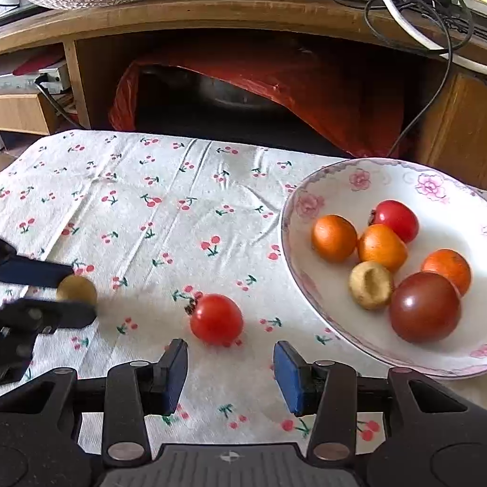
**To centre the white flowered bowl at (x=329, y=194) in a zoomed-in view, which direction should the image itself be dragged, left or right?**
left

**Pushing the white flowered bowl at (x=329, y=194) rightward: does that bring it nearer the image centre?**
no

